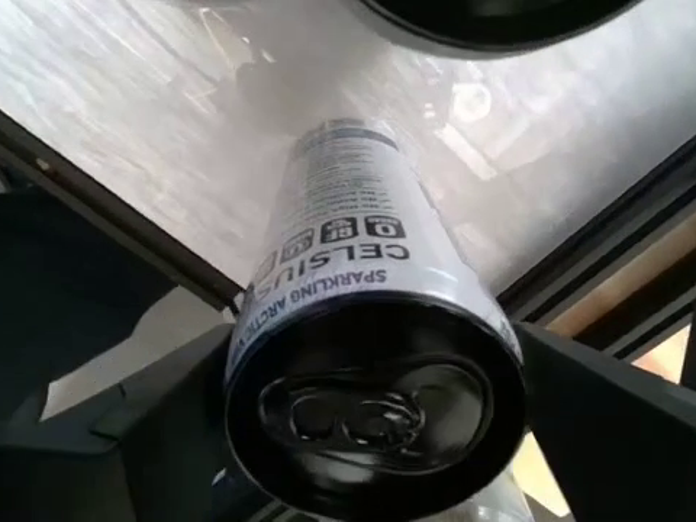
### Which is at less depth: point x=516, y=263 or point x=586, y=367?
point x=586, y=367

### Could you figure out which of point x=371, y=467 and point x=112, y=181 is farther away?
point x=112, y=181

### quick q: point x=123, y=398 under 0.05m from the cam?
No

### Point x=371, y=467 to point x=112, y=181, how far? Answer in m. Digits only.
0.201

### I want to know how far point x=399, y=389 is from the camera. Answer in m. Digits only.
0.083

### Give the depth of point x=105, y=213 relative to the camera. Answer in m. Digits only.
0.236

